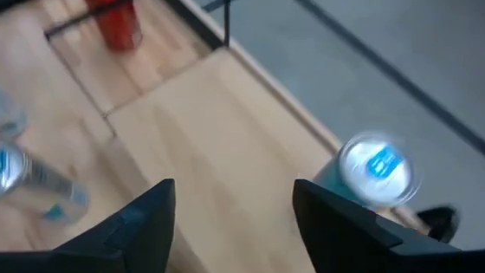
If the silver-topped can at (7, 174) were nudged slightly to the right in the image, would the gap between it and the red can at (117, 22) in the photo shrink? Yes
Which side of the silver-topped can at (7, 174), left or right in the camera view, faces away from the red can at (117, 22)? Left
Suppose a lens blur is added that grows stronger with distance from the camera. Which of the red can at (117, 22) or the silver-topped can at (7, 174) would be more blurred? The red can
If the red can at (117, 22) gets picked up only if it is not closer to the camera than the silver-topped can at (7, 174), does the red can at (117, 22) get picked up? Yes
